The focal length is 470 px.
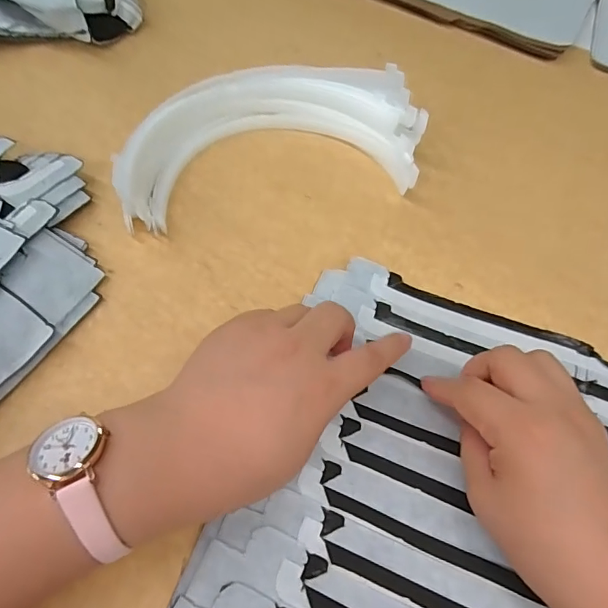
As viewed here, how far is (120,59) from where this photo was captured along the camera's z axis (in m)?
0.420

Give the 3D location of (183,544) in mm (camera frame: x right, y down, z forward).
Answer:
(-60, 121, 237)

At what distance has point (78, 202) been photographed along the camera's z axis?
330 millimetres

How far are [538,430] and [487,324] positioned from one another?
11.3cm

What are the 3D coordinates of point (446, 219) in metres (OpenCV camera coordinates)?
(0.107, -0.063, 0.355)

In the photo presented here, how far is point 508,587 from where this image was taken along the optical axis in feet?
0.747

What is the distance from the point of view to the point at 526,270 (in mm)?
336

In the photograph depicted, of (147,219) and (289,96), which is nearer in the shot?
(147,219)

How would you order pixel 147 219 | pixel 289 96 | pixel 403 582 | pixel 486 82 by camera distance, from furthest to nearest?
pixel 486 82 → pixel 289 96 → pixel 147 219 → pixel 403 582

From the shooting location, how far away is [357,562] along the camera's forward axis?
232mm

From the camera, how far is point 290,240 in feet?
1.111

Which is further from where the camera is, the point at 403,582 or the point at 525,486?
the point at 403,582

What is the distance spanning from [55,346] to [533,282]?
31.6 centimetres

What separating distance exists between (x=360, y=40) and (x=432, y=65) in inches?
2.89

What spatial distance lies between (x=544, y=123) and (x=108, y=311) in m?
0.395

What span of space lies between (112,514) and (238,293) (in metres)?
0.163

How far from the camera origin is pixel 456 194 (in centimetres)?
36.8

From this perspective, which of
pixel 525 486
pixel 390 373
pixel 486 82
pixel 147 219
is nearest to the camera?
pixel 525 486

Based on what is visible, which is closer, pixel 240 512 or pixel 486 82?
pixel 240 512

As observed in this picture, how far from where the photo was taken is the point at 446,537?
24.1cm

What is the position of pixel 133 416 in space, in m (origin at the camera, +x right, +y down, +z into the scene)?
(-0.073, 0.048, 0.202)

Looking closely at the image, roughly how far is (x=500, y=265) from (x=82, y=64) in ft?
1.279

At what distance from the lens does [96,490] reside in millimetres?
179
